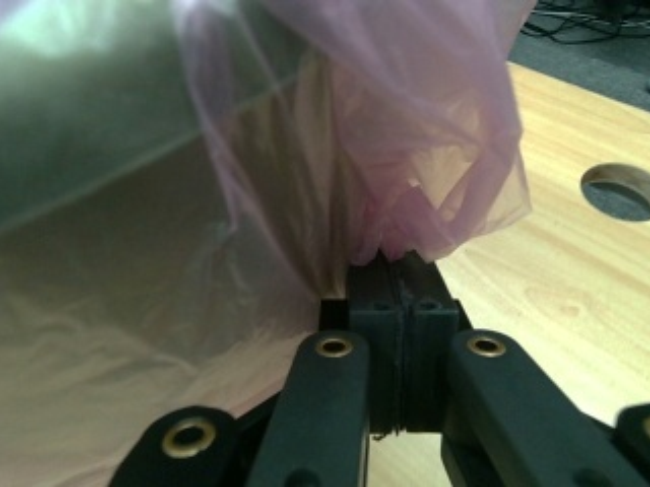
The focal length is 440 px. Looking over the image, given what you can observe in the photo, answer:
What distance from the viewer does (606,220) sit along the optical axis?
0.821 ft

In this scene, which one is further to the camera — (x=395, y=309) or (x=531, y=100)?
(x=531, y=100)

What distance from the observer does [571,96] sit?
320mm

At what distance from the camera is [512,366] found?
6.4 cm

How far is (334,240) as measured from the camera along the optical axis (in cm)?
9.8

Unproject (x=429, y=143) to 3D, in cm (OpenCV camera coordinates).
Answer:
(2.2, -2.1, 9.3)

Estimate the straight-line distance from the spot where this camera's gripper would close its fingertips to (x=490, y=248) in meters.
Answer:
0.158

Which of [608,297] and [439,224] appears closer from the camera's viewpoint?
[439,224]

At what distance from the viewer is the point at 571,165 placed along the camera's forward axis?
0.278 m

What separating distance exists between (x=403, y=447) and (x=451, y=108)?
0.514 ft

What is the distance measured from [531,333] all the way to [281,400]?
193mm

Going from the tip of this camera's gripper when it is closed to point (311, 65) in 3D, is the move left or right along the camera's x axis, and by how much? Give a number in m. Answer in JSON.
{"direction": "left", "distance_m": 0.017}

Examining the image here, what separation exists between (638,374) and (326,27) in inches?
8.40

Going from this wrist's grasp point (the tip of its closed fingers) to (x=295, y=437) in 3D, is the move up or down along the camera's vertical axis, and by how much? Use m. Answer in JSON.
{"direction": "down", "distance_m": 0.016}

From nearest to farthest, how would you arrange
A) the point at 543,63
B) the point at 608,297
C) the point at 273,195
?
the point at 273,195, the point at 608,297, the point at 543,63

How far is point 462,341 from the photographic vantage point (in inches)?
2.78

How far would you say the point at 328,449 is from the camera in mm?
51

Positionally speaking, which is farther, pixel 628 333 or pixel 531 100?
pixel 531 100

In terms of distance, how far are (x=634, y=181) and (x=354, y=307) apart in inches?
11.05

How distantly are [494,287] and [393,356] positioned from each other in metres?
0.174

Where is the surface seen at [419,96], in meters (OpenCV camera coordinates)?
(0.019, -0.029, 0.087)

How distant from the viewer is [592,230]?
0.810ft

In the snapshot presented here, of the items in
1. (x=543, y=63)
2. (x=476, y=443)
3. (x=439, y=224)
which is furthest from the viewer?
(x=543, y=63)

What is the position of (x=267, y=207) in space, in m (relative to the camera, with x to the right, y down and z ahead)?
(-0.011, -0.007, 0.088)

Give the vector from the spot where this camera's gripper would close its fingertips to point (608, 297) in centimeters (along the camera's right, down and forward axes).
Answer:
(13.3, 2.2, 10.9)

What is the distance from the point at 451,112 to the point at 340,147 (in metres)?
0.024

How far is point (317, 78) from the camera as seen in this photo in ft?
0.266
